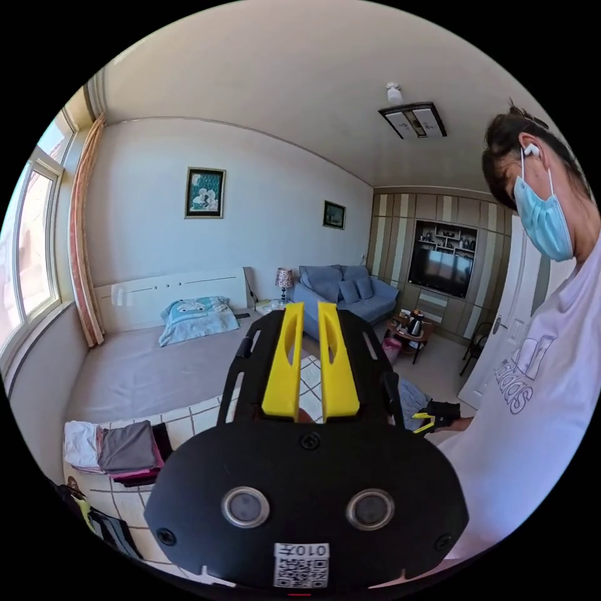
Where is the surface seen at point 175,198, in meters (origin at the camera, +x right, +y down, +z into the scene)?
(-1.539, -1.309, 1.571)

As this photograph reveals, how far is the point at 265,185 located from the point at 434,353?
3.954m

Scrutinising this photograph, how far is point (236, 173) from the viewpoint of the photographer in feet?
6.287

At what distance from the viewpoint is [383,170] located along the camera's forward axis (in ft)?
8.997

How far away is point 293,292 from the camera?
9.730 feet

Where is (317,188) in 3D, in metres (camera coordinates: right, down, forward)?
(0.283, -2.160, 2.798)

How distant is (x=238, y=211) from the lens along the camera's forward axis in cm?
214.3

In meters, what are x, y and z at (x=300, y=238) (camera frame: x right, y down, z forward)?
(-0.025, -1.178, 2.924)

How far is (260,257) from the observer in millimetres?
2584

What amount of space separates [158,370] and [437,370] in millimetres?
3457

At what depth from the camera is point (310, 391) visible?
115.7 centimetres

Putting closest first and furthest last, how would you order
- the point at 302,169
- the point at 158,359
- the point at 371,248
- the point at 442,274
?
the point at 158,359, the point at 302,169, the point at 442,274, the point at 371,248

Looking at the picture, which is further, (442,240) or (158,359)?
(442,240)

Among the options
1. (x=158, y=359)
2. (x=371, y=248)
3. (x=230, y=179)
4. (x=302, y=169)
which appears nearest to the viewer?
(x=158, y=359)

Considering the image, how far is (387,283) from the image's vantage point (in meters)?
4.161

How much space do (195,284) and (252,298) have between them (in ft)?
2.880

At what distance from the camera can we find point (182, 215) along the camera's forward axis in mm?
1705

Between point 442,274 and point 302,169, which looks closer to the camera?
point 302,169

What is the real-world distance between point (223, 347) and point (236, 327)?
1.242 feet

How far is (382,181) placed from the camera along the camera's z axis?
10.789ft

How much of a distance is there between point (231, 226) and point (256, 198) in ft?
1.843

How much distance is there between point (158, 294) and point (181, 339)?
0.724m

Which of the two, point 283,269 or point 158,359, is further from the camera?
point 283,269
